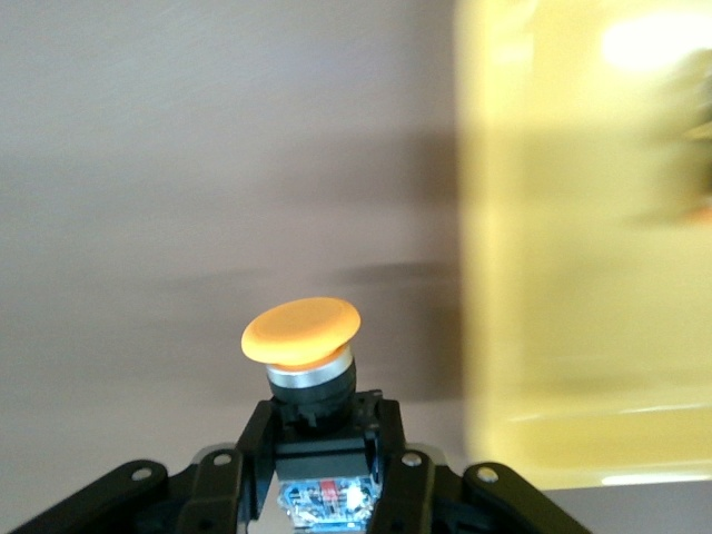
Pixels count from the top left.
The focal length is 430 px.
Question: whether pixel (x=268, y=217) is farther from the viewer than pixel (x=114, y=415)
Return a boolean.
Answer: false

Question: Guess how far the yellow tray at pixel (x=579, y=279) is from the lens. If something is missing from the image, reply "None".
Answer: about 213 mm

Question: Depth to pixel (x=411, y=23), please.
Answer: about 177 mm

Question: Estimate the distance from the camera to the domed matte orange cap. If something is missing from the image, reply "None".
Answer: about 130 mm

